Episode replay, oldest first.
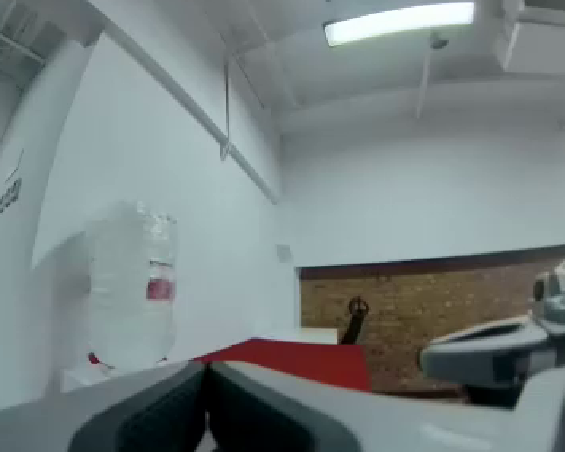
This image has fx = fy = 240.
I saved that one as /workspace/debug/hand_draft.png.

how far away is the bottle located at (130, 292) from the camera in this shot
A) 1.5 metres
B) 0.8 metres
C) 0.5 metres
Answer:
C
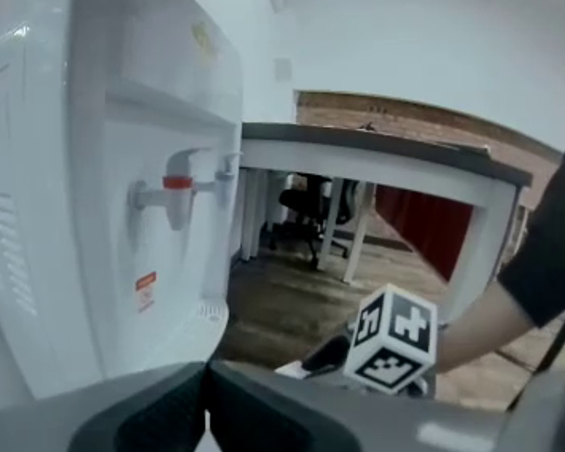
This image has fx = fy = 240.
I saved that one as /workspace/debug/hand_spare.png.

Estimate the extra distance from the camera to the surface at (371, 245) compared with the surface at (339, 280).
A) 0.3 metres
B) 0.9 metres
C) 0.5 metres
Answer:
B
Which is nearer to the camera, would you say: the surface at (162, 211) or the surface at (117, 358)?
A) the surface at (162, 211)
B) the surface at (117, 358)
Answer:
B
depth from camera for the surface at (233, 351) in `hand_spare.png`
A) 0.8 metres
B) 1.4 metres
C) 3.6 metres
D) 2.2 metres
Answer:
A
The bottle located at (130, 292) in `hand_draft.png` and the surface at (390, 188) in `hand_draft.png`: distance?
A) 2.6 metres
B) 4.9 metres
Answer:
A
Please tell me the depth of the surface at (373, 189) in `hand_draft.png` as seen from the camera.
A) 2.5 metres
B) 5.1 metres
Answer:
A
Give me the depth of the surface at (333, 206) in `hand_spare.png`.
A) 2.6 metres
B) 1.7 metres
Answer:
B
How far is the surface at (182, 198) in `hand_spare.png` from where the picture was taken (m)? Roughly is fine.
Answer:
0.2 metres
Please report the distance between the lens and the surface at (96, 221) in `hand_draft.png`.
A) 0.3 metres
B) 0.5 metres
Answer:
B
